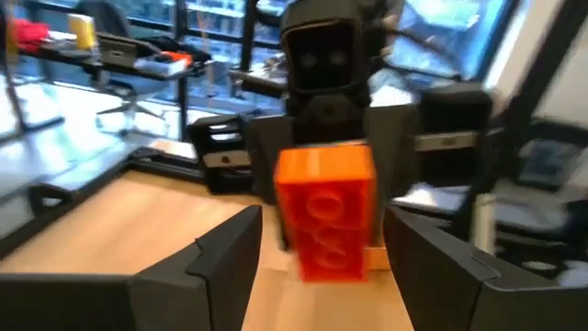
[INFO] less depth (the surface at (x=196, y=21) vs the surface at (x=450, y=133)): surface at (x=450, y=133)
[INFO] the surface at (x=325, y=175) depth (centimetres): 10.4
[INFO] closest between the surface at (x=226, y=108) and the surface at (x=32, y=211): surface at (x=32, y=211)
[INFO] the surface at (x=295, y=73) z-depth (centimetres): 20.3
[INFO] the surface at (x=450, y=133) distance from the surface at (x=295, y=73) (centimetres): 11.2
